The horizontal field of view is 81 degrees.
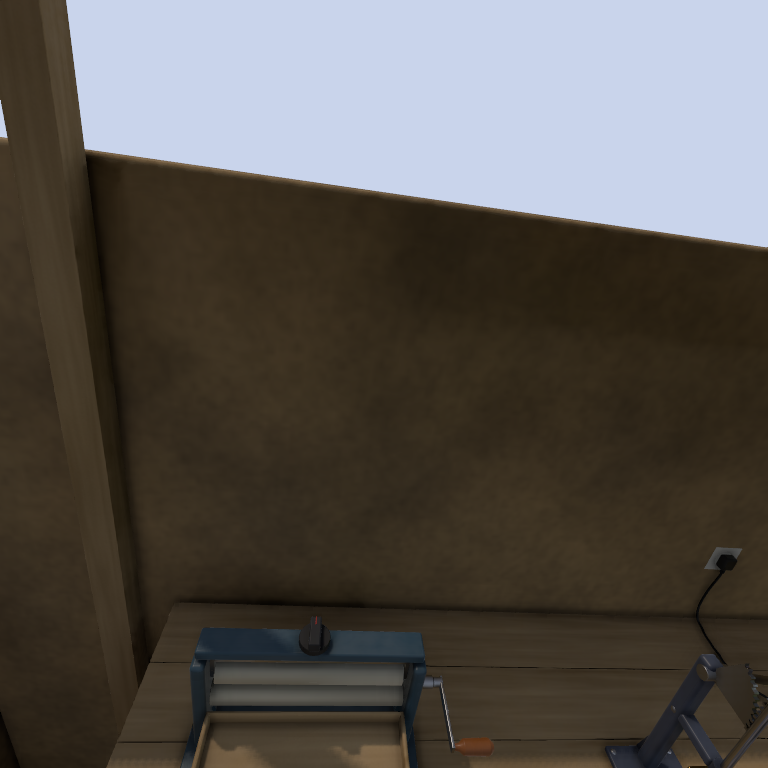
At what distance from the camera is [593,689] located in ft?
3.452

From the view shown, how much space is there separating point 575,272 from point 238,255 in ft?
2.048

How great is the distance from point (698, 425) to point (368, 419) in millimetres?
753

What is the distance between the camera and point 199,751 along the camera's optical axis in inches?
29.18

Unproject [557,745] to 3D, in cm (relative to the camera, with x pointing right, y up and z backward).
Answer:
(36.3, -75.7, -93.2)

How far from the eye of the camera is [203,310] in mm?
824

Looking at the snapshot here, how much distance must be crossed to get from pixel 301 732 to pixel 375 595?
39.0cm

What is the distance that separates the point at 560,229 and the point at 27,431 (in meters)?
1.112

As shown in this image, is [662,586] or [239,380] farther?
[662,586]

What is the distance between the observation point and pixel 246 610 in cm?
111.9

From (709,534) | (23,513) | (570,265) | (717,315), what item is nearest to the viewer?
(570,265)

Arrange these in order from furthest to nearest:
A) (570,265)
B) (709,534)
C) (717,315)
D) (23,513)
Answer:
(709,534), (23,513), (717,315), (570,265)

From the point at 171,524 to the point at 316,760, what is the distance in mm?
556

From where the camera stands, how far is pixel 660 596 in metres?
1.249

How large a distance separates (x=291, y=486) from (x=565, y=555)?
28.68 inches

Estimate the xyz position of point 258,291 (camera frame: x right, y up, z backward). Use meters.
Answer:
(-0.230, 0.170, -0.817)

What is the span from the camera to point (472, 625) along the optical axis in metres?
1.166

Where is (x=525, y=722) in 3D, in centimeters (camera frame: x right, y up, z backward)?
(30.7, -73.4, -96.5)

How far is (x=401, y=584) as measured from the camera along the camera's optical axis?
115.6 centimetres

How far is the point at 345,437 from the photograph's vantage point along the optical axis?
96.0cm

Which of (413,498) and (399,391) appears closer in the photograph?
(399,391)

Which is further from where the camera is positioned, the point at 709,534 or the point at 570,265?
the point at 709,534

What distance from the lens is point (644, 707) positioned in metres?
1.029
